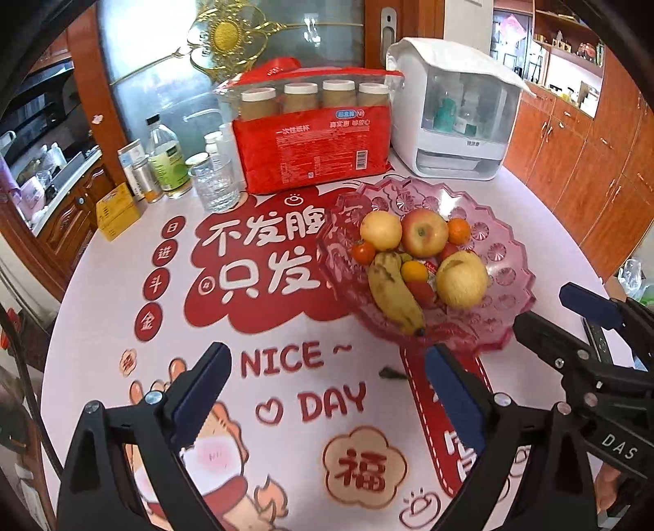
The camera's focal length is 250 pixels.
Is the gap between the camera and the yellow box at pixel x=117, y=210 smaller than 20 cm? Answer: no
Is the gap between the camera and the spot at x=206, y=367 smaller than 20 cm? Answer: yes
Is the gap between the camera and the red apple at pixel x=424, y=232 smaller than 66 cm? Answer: yes
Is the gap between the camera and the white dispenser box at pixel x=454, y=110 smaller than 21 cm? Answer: no
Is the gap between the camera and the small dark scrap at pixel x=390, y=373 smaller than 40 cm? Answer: yes
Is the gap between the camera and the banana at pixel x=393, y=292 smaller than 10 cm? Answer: no
